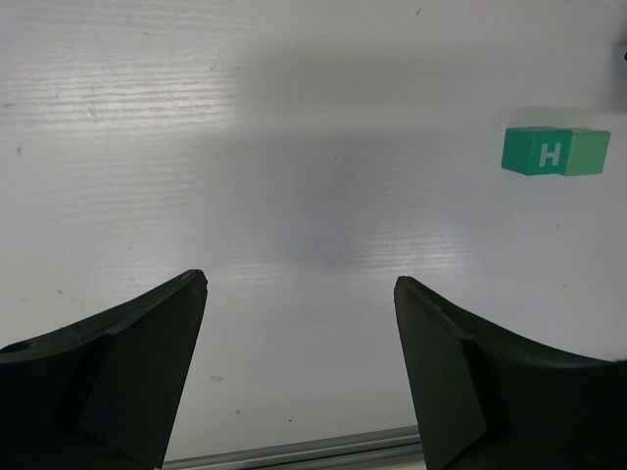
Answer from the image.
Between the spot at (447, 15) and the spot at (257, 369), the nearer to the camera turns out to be the spot at (447, 15).
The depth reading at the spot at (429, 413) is 10.4 cm.
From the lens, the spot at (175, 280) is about 13.0 cm away.
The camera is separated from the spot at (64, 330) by 8.7 cm.
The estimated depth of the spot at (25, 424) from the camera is 6.0 cm.
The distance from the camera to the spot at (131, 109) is 23.4 cm.
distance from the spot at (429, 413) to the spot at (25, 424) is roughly 9.1 cm
